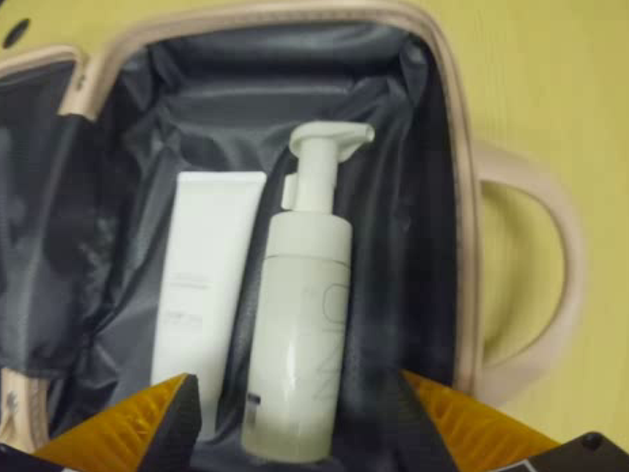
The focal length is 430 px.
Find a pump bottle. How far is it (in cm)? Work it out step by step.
Position in the image: (300, 320)
Endpoints: (259, 285), (347, 296)
Apparent size = sqrt((347 - 259)^2 + (296 - 285)^2) = 89 px
Real size: about 4.0 cm
Distance = focal length * real size / apparent size = 430 * 4.0 / 89 = 19.3 cm
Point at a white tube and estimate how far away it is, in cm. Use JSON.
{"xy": [205, 279], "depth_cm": 22.6}
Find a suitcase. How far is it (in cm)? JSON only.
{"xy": [459, 238], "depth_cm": 16.5}
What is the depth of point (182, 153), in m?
0.276
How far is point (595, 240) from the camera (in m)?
0.237
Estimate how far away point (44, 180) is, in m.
0.229
